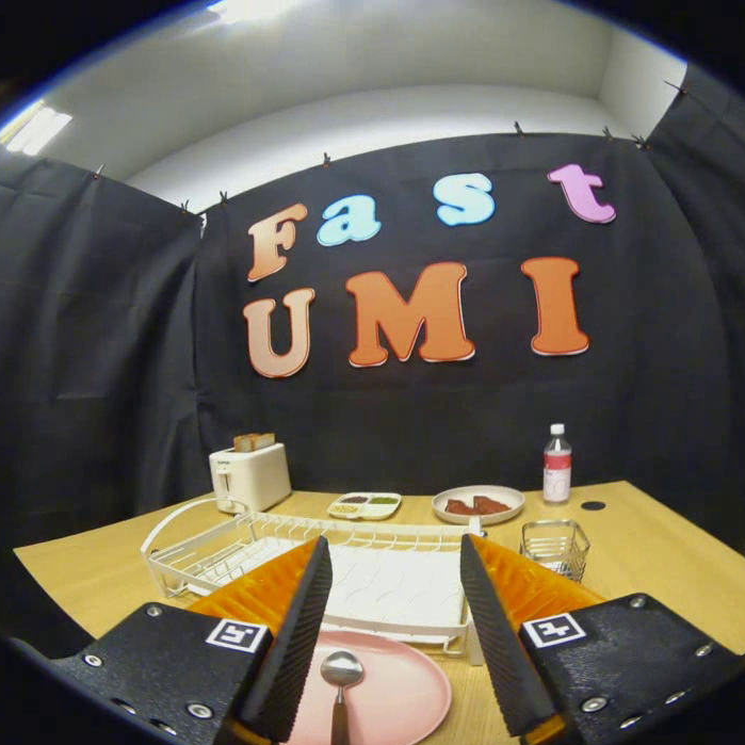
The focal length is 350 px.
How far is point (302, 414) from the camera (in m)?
0.987
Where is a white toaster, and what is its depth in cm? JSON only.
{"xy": [248, 474], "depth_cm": 68.3}
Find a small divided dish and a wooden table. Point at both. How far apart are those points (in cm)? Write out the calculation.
Small divided dish: at (363, 505), depth ≈ 72.4 cm
Wooden table: at (657, 566), depth ≈ 29.7 cm
Difference across the image ≈ 40.3 cm
Depth difference = 72.4 − 29.7 = 42.7 cm
Straight-line distance = √(difference across the image² + depth difference²) = √(40.3² + 42.7²) = 58.7 cm
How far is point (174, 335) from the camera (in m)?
1.058
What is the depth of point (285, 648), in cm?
6.3
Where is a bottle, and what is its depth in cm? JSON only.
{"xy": [555, 465], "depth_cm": 62.5}
